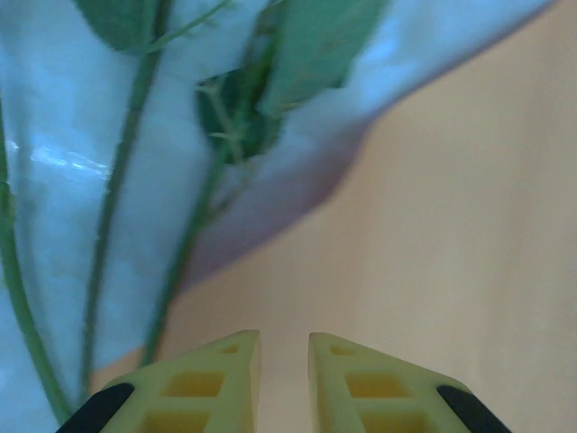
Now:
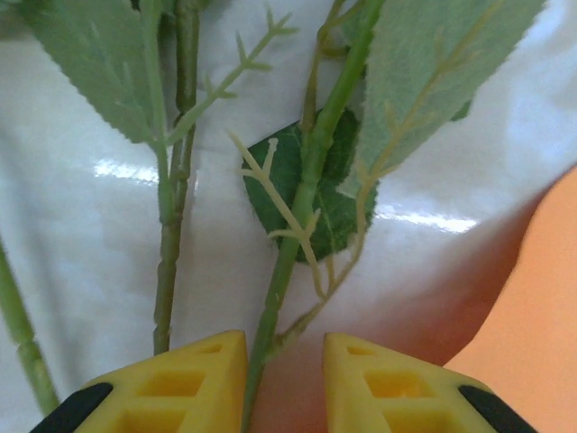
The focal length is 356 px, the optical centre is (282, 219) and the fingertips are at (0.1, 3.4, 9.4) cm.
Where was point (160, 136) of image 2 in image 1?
[141, 45]
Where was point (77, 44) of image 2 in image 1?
out of view
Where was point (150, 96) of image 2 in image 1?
[141, 16]
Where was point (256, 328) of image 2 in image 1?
[194, 205]
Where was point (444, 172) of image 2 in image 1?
[322, 123]
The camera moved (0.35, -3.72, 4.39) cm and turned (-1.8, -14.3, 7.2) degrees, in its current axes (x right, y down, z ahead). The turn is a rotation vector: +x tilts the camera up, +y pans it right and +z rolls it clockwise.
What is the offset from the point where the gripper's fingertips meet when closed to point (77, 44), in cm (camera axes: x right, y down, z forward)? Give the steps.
Same point in image 1: out of view, so can't triangulate
Estimated depth: about 8.0 cm
Right of the camera = (x - centre x) * depth / focal length = (77 - 282) * 8.0 / 356 = -4.6 cm
Down from the camera = (y - centre y) * depth / focal length = (44 - 219) * 8.0 / 356 = -3.9 cm
From the fingertips = (right, down, depth) - fingertips = (-4.6, -3.9, 8.0) - (0.1, 3.4, 9.4) = (-4.7, -7.3, -1.4) cm
Between the fingers? no
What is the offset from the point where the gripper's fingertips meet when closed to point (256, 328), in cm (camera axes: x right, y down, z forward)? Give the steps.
Same point in image 1: (194, 205)
Lens distortion: small
Corrected for the turn = (194, 205) rotated by (1.8, 14.3, -7.2) degrees = (283, 200)
Parallax in y = 200 - 328 = -128 px
Pixels from centre = 200 - 219 = -19 px
Depth = (focal length * move down - pixels from centre * move ahead) / parallax = (356 * (-3.72) - (-19) * 4.39) / (-128) = (-1324.32 - (-83.41)) / (-128) = -1240.91 / (-128) = 9.7 cm
Right of the camera = (x - centre x) * depth / focal length = (256 - 282) * 9.7 / 356 = -0.7 cm
Down from the camera = (y - centre y) * depth / focal length = (328 - 219) * 9.7 / 356 = 3.0 cm
From the fingertips = (right, down, depth) - fingertips = (-0.7, 3.0, 9.7) - (0.1, 3.4, 9.4) = (-0.8, -0.4, 0.3) cm
Between the fingers? yes
